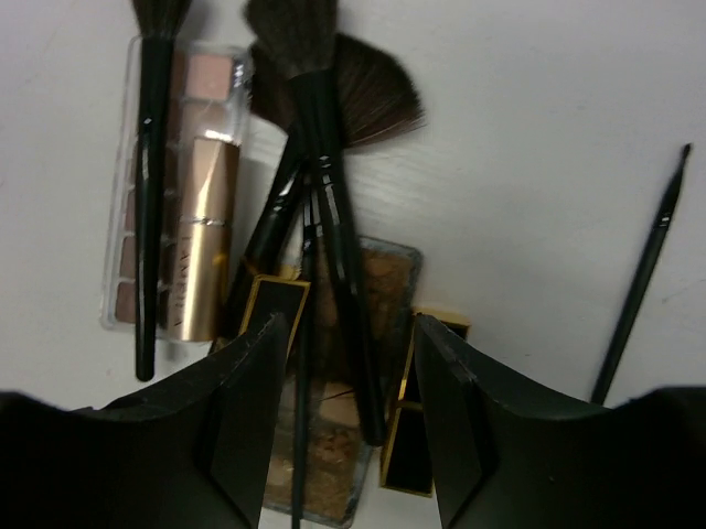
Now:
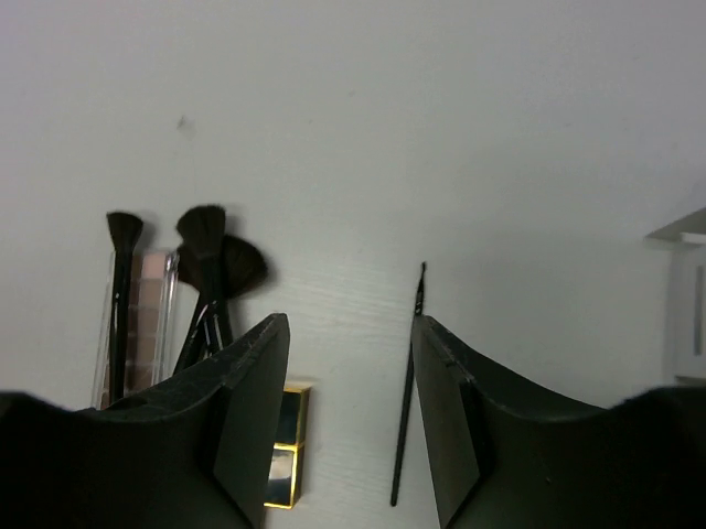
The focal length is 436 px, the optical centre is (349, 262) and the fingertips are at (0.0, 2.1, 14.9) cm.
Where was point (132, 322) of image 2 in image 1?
[172, 171]
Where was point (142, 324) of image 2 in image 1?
[188, 177]
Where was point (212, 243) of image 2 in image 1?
[316, 46]
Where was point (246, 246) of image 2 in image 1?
[378, 58]
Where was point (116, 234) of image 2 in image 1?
[144, 6]
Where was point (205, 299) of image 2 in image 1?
[301, 147]
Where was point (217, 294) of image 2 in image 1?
[326, 140]
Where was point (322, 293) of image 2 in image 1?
[509, 165]
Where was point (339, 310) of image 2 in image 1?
[530, 197]
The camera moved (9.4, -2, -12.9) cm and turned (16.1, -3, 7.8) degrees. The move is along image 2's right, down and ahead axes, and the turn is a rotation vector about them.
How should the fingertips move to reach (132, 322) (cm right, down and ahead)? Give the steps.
Same point in image 1: (172, 171)
Lens distortion: small
With the camera's turn undone = (172, 171) rotated by (-16.1, 3, -7.8) degrees = (198, 318)
Shift in x = 198 - 132 = 66 px
Pixels from centre = 198 - 349 = -151 px
Depth = (focal length · move right - pixels from centre · move ahead) / shift = (436 · 9.4 - (-151) · (-12.9)) / 66 = (4098.4 - 1947.9) / 66 = 2150.5 / 66 = 32.6 cm
Right of the camera = (x - centre x) · depth / focal length = (132 - 349) · 32.6 / 436 = -16.2 cm
Down from the camera = (y - centre y) · depth / focal length = (322 - 262) · 32.6 / 436 = 4.5 cm
From the fingertips = (right, down, depth) - fingertips = (-16.2, 4.5, 32.6) - (0.0, 2.1, 14.9) = (-16.2, 2.4, 17.7) cm
Between the fingers? no
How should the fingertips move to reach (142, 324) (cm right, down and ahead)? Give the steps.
Same point in image 1: (188, 177)
Lens distortion: small
With the camera's turn undone = (188, 177) rotated by (-16.1, 3, -7.8) degrees = (213, 321)
Shift in x = 213 - 142 = 71 px
Pixels from centre = 213 - 349 = -136 px
Depth = (focal length · move right - pixels from centre · move ahead) / shift = (436 · 9.4 - (-136) · (-12.9)) / 71 = (4098.4 - 1754.4) / 71 = 2344 / 71 = 33.0 cm
Right of the camera = (x - centre x) · depth / focal length = (142 - 349) · 33.0 / 436 = -15.7 cm
Down from the camera = (y - centre y) · depth / focal length = (324 - 262) · 33.0 / 436 = 4.7 cm
From the fingertips = (right, down, depth) - fingertips = (-15.7, 4.7, 33.0) - (0.0, 2.1, 14.9) = (-15.7, 2.6, 18.1) cm
Between the fingers? no
